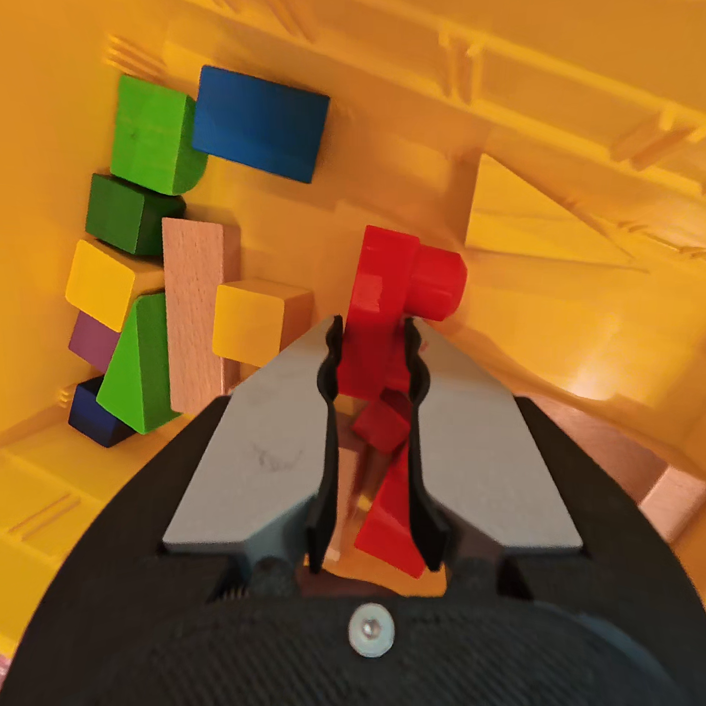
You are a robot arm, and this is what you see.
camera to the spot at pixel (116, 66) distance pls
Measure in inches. 6 inches
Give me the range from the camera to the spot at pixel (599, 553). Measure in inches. 2 inches
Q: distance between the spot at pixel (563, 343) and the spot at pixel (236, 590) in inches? 6 inches
